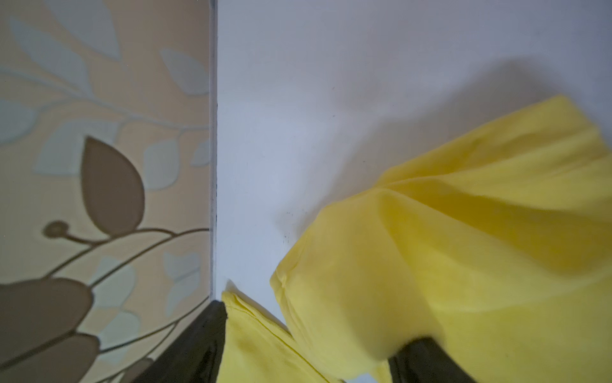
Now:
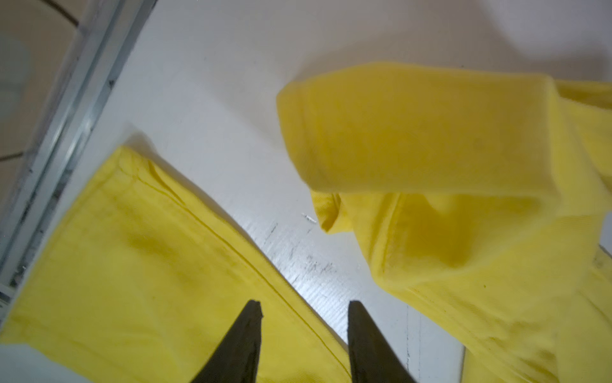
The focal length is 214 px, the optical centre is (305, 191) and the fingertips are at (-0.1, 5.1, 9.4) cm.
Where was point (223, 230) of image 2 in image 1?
[275, 330]
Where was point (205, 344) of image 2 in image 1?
out of view
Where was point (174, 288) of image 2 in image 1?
[264, 375]
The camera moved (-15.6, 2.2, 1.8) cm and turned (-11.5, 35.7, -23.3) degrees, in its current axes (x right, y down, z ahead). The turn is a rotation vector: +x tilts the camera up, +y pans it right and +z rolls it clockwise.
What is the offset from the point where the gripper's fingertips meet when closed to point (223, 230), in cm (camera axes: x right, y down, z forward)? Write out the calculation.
Same point in image 1: (275, 330)
Lens distortion: small
With the camera's turn undone = (275, 330) rotated by (11.5, -35.7, 23.3) degrees = (47, 260)
Shift in x = 47 - 223 = -176 px
Pixels from centre = 47 - 305 = -258 px
Depth = (focal length * move right - pixels from centre * move ahead) / shift = (214 * (-15.6) - (-258) * 1.8) / (-176) = (-3338.4 - (-464.4)) / (-176) = -2874 / (-176) = 16.3 cm
Right of the camera ≈ -6.2 cm
Down from the camera ≈ 2.8 cm
Offset = (right, down, depth) - fingertips = (-6.2, 2.8, 16.3) - (-0.1, 5.1, 9.4) = (-6.1, -2.3, 6.9) cm
Between the fingers? no
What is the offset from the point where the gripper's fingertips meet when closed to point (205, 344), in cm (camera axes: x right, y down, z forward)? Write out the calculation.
Same point in image 1: out of view, so can't triangulate
Estimated depth ≈ 18.2 cm
Right of the camera ≈ -8.5 cm
Down from the camera ≈ 12.2 cm
Offset = (right, down, depth) - fingertips = (-8.5, 12.2, 18.2) - (-0.1, 5.1, 9.4) = (-8.4, 7.1, 8.8) cm
Between the fingers? no
